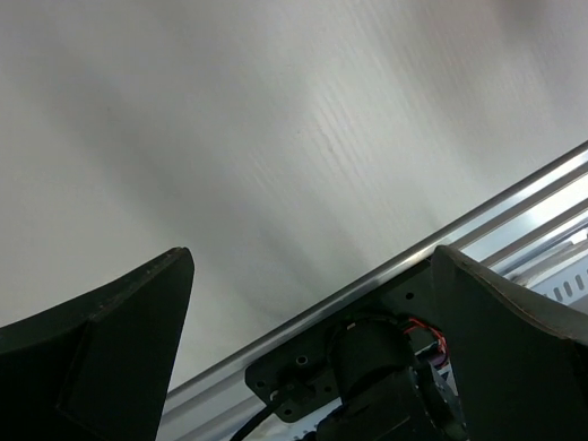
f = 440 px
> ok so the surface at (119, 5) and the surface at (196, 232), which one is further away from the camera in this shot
The surface at (196, 232)
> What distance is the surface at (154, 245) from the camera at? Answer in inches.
12.2 inches
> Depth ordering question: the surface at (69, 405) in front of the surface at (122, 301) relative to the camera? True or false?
True
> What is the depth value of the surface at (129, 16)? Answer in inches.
9.7 inches
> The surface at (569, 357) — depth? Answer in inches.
2.7 inches
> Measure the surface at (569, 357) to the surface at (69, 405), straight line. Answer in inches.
3.3 inches
